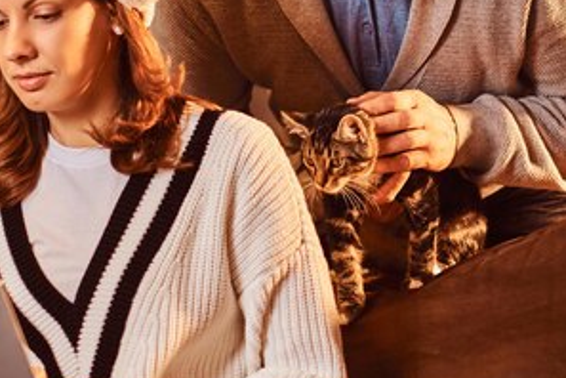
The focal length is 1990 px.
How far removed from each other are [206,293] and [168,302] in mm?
39

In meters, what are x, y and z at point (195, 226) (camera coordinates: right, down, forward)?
(-0.09, 0.04, 1.99)

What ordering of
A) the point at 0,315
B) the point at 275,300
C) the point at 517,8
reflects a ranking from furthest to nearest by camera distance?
the point at 517,8
the point at 275,300
the point at 0,315

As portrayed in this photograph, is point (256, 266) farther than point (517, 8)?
No

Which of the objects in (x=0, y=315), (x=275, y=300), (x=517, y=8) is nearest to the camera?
(x=0, y=315)

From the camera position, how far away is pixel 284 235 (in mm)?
1963

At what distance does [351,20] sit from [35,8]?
0.52 metres

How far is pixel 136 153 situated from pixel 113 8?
16 cm

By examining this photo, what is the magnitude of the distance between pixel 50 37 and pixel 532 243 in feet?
1.77

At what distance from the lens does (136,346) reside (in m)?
1.96

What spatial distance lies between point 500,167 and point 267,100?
1.60 feet

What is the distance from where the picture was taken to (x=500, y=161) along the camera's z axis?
2229 mm

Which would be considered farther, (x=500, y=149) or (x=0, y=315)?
(x=500, y=149)

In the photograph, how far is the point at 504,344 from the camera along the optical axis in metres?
2.04

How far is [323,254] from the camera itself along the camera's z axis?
6.61ft

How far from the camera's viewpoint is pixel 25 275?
203 centimetres

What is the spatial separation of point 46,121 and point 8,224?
12 centimetres

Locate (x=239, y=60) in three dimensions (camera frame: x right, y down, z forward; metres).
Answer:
(-0.06, -0.16, 2.52)

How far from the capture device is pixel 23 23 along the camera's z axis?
6.57 ft

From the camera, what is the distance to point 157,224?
1.99 metres

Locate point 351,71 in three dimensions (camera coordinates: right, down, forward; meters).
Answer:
(0.08, -0.14, 2.42)

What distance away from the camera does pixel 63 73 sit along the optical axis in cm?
199
